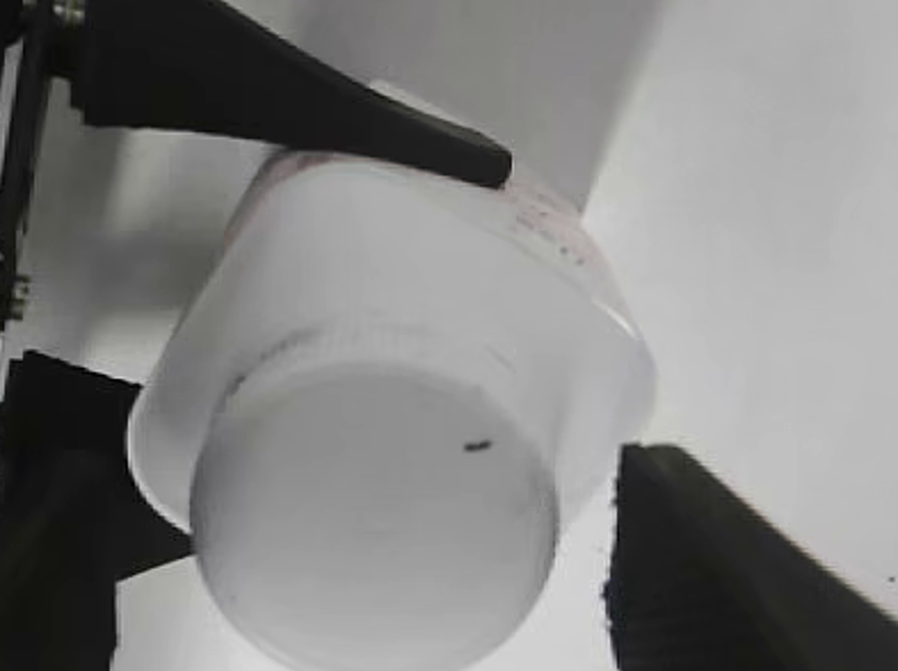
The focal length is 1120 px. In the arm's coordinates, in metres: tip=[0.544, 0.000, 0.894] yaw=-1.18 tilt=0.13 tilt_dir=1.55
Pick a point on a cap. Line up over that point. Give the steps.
Cap: at (375, 523)
Going straight down, the gripper lands at: (364, 533)
Error right in the picture ≈ 0.003 m
Error up in the picture ≈ 0.006 m
Picture right, in the arm's axes = (cos(yaw), sin(yaw)) = (cos(-1.18), sin(-1.18)) = (0.381, -0.925)
Picture up, in the arm's axes = (-sin(yaw), cos(yaw)) = (0.925, 0.381)
Move = error right × picture right + error up × picture up = 0.003 × (0.381, -0.925) + 0.006 × (0.925, 0.381) = (0.007, 0.000) m
Target = tip + move = (0.544, 0.000) + (0.007, 0.000) = (0.551, 0.000) m
Distance to move = √(0.007² + 0.000²) = 0.007 m
Lined up before moving (within 0.02 m)? 0.007 < 0.02, so yes
